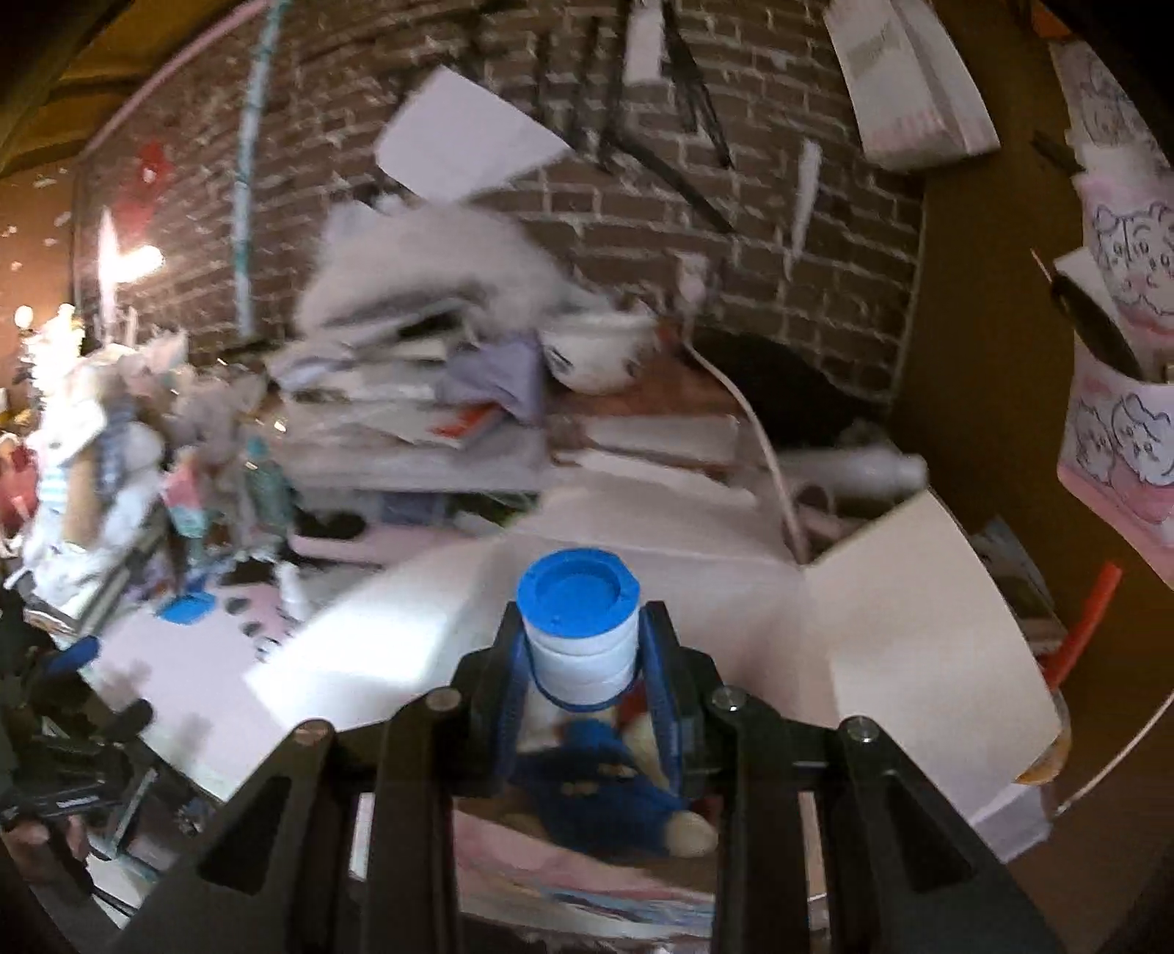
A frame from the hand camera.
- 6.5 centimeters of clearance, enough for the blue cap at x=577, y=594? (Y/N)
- Y
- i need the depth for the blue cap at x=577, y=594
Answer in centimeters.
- 10.5 centimeters
